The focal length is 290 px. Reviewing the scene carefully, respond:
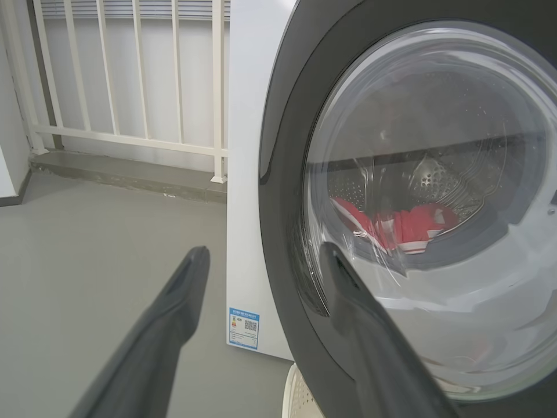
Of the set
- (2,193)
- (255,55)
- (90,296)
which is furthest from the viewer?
(2,193)

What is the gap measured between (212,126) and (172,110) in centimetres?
16.6

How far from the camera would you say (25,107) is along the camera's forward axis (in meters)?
1.106

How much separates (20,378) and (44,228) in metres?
0.526

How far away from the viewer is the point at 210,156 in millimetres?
1184

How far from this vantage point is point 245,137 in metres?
0.377

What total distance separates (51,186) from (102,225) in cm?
42.6

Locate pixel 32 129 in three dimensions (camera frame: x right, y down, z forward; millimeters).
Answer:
(-1059, -343, 1160)

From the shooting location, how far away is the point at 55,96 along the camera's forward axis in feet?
3.668

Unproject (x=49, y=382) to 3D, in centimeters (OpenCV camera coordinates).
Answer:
(-40.3, 30.6, 48.0)

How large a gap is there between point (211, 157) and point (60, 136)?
2.369ft

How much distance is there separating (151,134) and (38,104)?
1.688 feet

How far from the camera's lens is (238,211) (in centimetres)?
43.4

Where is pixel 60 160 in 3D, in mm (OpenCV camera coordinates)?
(-951, -210, 1193)

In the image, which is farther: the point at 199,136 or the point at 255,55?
the point at 199,136

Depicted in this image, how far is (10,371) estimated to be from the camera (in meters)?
0.481

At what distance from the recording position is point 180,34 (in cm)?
94.7

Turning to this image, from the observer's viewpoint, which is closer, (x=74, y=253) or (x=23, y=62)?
(x=74, y=253)

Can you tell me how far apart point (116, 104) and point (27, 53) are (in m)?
0.398

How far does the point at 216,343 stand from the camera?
1.982ft

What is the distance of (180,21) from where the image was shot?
92.8cm

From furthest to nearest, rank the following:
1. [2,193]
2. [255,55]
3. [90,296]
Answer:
1. [2,193]
2. [90,296]
3. [255,55]

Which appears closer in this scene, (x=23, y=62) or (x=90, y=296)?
(x=90, y=296)
